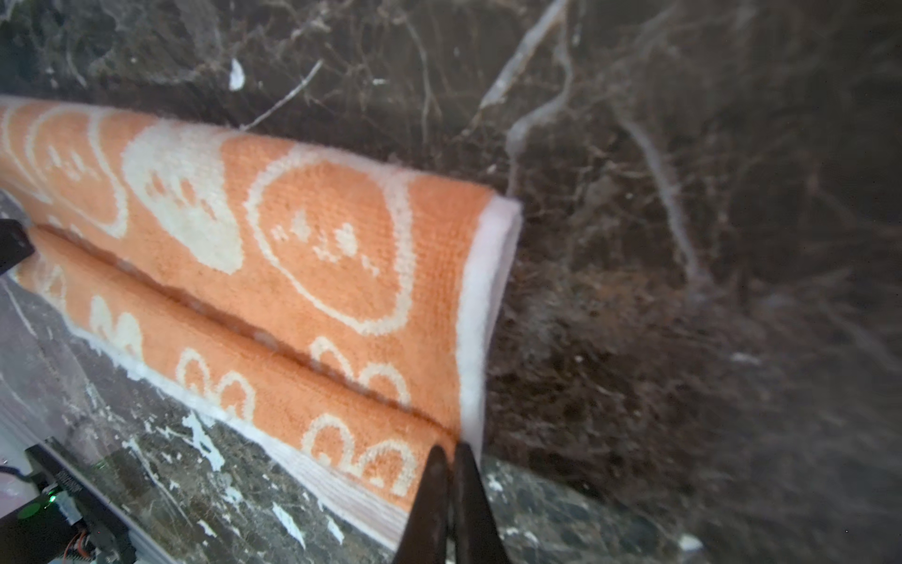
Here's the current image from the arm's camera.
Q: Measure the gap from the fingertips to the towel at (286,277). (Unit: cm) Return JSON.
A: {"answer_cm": 7.0}
